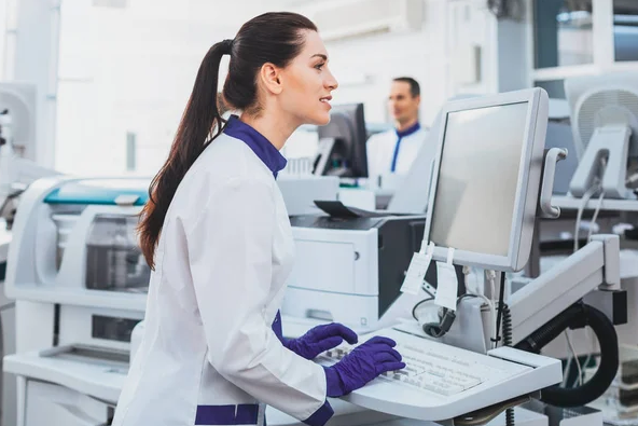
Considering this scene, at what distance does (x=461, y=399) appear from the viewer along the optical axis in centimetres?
104

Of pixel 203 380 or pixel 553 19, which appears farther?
pixel 553 19

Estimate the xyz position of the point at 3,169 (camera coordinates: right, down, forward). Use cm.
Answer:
(-127, -17, 284)

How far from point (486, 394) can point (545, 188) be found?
36cm

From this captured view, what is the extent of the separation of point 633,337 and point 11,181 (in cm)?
234

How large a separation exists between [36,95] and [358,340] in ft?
7.86

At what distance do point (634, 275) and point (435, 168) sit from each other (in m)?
0.65

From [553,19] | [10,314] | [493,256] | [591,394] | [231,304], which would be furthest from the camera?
[553,19]

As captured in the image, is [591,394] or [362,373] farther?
[591,394]

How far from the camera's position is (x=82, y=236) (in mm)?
2056

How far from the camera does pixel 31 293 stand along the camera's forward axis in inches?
80.5

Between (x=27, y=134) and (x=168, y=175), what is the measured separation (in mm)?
2248

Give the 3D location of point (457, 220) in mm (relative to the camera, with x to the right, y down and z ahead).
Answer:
(266, 14, 1349)

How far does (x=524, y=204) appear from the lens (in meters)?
1.16

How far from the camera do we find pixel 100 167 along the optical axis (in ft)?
24.7

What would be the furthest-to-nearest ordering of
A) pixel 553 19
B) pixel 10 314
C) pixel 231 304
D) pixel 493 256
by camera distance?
pixel 553 19
pixel 10 314
pixel 493 256
pixel 231 304

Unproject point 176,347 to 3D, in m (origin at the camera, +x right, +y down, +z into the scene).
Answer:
(-0.23, 0.22, 1.13)

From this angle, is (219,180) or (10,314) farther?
(10,314)

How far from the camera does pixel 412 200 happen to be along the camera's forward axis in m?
2.24

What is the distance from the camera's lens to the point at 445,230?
4.53 ft

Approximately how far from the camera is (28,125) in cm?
317

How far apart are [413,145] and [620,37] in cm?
218

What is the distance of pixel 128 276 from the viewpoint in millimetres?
2079
